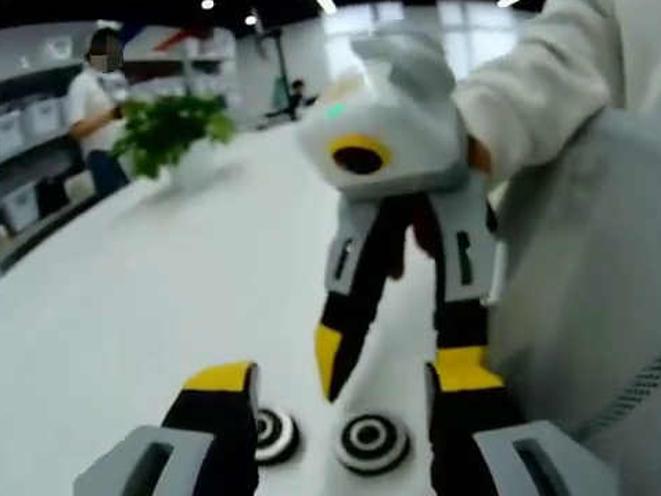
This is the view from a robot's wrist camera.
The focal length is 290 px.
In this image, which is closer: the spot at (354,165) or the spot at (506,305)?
The spot at (354,165)

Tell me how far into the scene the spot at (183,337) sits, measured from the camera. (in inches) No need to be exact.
10 inches

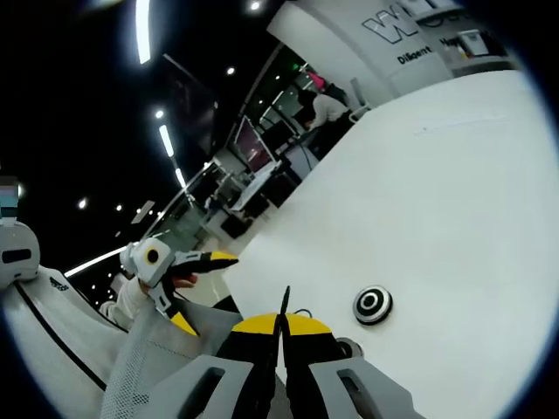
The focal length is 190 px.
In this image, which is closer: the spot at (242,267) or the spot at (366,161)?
The spot at (366,161)

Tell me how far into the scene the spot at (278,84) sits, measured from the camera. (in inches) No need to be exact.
127 inches

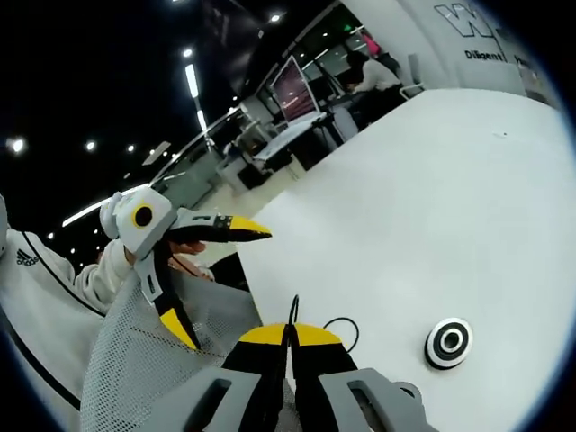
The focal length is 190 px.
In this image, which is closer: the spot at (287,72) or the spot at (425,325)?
The spot at (425,325)

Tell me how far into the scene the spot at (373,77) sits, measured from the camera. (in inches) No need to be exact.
53 inches

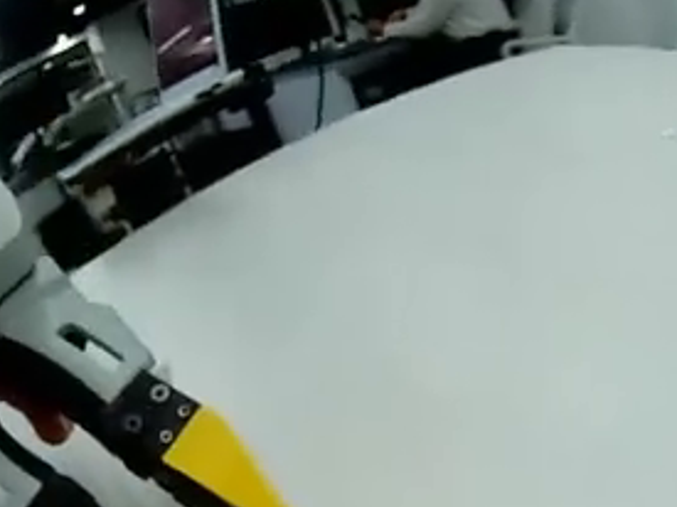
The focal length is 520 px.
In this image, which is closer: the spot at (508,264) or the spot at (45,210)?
The spot at (508,264)

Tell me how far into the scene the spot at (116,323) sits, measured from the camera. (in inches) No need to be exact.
6 inches

